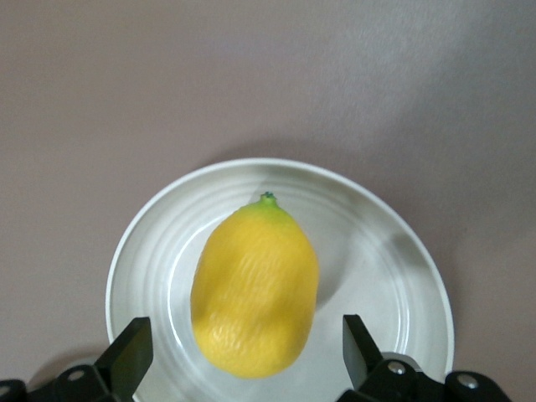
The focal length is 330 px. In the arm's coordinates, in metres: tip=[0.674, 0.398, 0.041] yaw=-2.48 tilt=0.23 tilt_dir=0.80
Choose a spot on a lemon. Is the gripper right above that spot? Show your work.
Lemon: at (255, 289)
Going straight down, the gripper lands at: (248, 320)
Offset right in the picture ≈ 0.009 m
Offset up in the picture ≈ 0.027 m
Picture right, in the arm's axes = (cos(yaw), sin(yaw)) = (cos(-2.48), sin(-2.48)) = (-0.789, -0.614)
Picture up, in the arm's axes = (-sin(yaw), cos(yaw)) = (0.614, -0.789)
Move = offset right × picture right + offset up × picture up = 0.009 × (-0.789, -0.614) + 0.027 × (0.614, -0.789) = (0.009, -0.027) m
Target = tip + move = (0.674, 0.398) + (0.009, -0.027) = (0.683, 0.371) m
Length of the move = √(0.009² + (-0.027)²) = 0.028 m
Lined up (within 0.02 m)? 0.028 ≥ 0.02, so no
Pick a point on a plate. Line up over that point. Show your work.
Plate: at (393, 276)
Going straight down, the gripper lands at: (248, 320)
Offset right in the picture ≈ 0.073 m
Offset up in the picture ≈ 0.017 m
Picture right, in the arm's axes = (cos(yaw), sin(yaw)) = (cos(-2.48), sin(-2.48)) = (-0.789, -0.614)
Picture up, in the arm's axes = (-sin(yaw), cos(yaw)) = (0.614, -0.789)
Move = offset right × picture right + offset up × picture up = 0.073 × (-0.789, -0.614) + 0.017 × (0.614, -0.789) = (-0.047, -0.058) m
Target = tip + move = (0.674, 0.398) + (-0.047, -0.058) = (0.627, 0.340) m
Length of the move = √((-0.047)² + (-0.058)²) = 0.075 m
Already lined up (within 0.02 m)? 0.075 ≥ 0.02, so no
